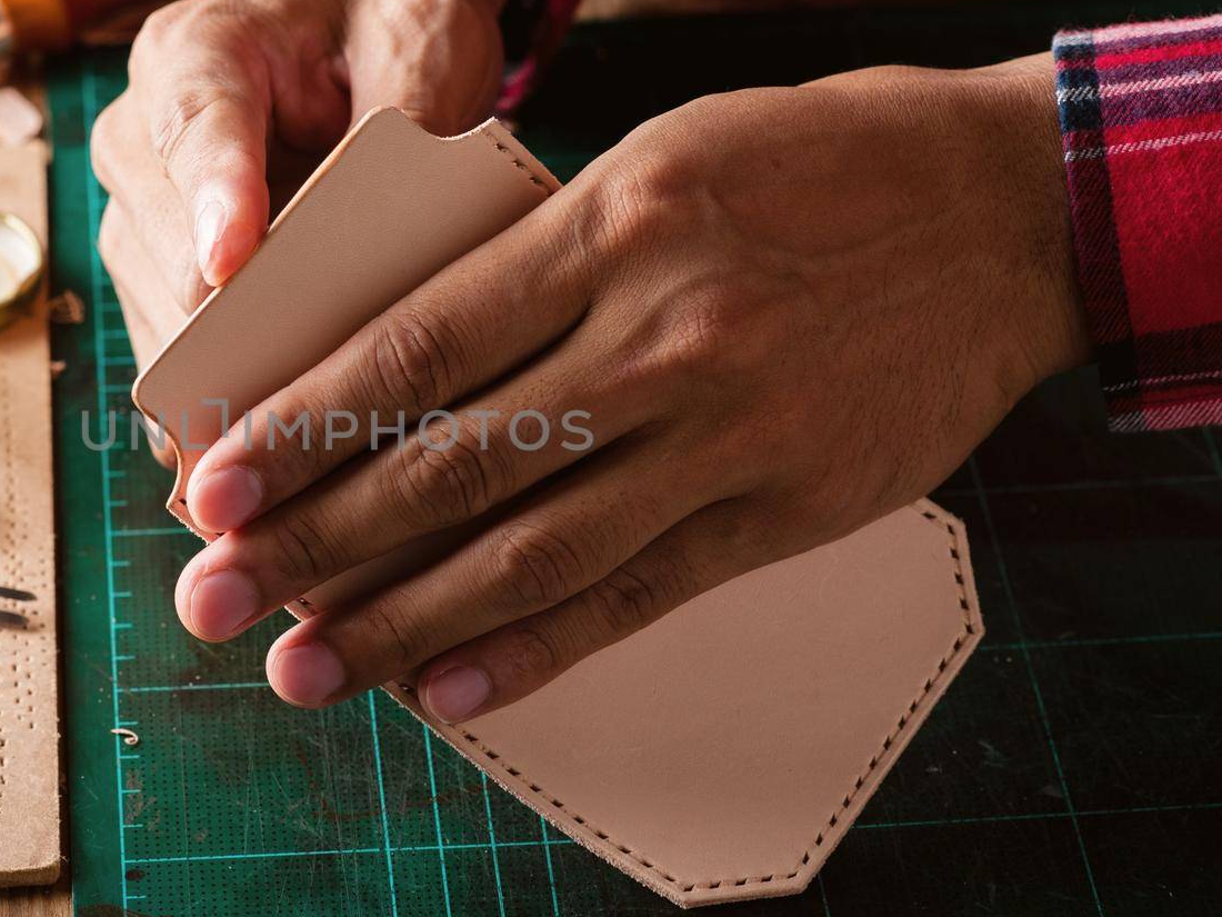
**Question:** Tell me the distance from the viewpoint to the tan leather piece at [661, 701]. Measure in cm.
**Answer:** about 43.3 cm

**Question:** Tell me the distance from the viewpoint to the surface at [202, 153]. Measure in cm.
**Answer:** about 42.0 cm

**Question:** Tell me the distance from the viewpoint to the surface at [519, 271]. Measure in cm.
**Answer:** about 39.6 cm

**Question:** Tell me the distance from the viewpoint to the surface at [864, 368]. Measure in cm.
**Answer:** about 40.8 cm

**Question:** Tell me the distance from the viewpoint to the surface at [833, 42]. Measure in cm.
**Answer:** about 58.7 cm

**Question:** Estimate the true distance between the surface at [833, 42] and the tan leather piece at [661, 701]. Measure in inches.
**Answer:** about 8.5 in

